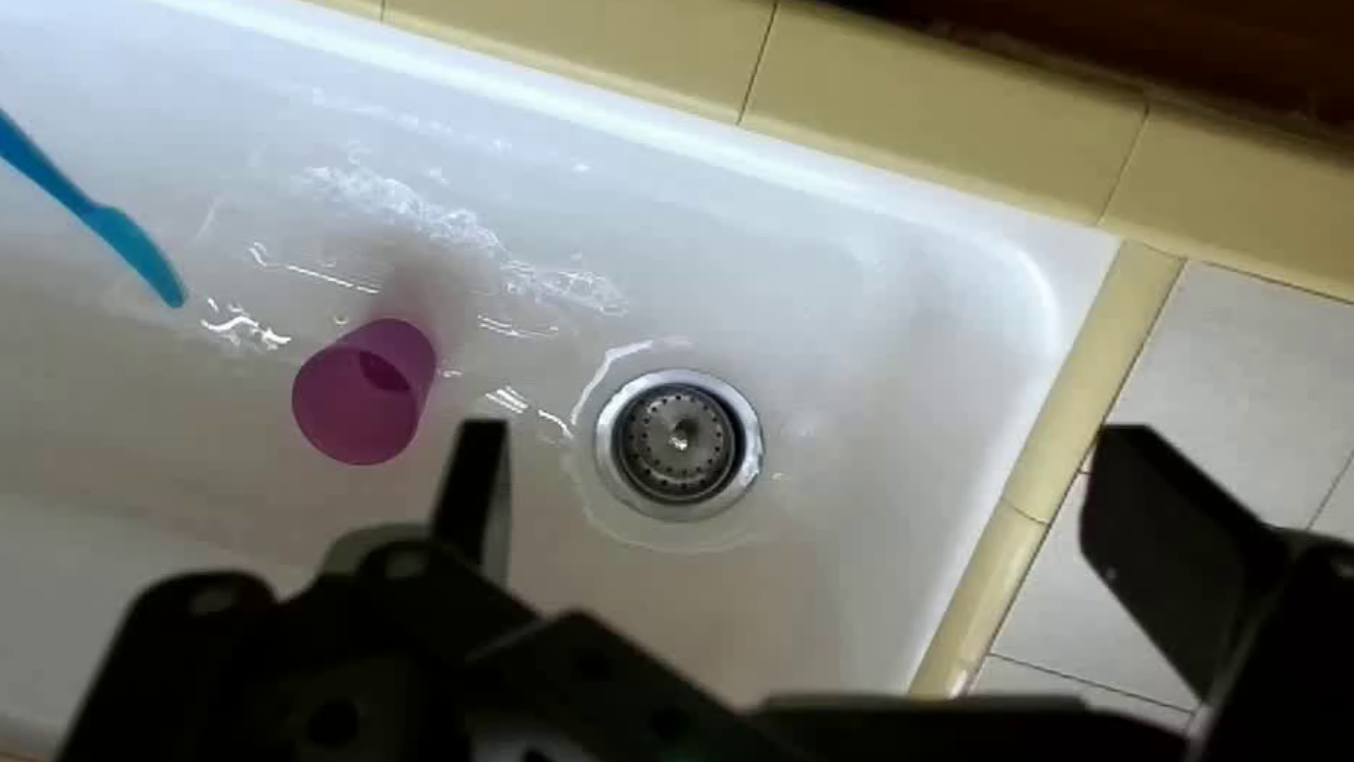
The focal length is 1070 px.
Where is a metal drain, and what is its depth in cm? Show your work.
Location: (676, 427)
Opposite edges: (595, 446), (761, 446)
Size in the image = 761 - 595 = 166 px
Actual size ≈ 11.0 cm
Distance from the camera = focal length * actual size / size in the image = 1070 * 11.0 / 166 = 70.9 cm
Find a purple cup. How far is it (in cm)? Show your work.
Location: (364, 381)
Opposite edges: (305, 437), (434, 354)
Size in the image = sqrt((434 - 305)^2 + (437 - 354)^2) = 153 px
Actual size ≈ 9.7 cm
Distance from the camera = focal length * actual size / size in the image = 1070 * 9.7 / 153 = 67.8 cm
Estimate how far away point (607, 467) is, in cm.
73.0
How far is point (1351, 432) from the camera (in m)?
0.494
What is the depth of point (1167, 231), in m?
0.450
